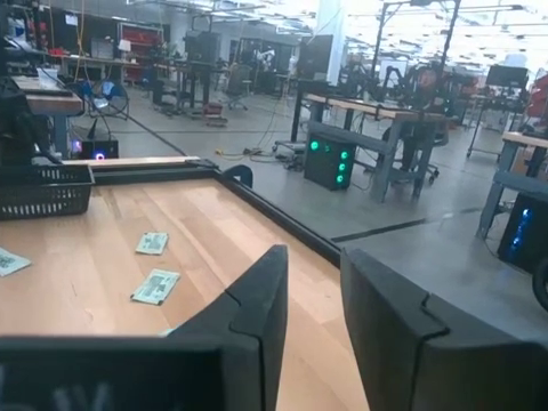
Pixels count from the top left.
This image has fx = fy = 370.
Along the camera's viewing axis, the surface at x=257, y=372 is 5.6 centimeters out.
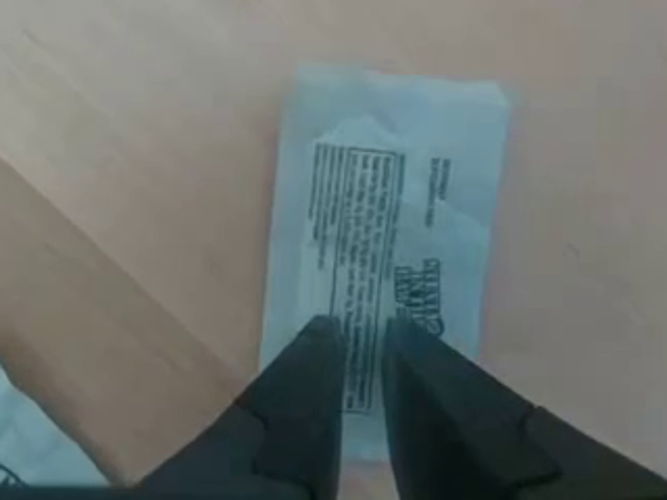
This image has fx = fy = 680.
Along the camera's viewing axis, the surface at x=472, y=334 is 10.9 centimeters out.
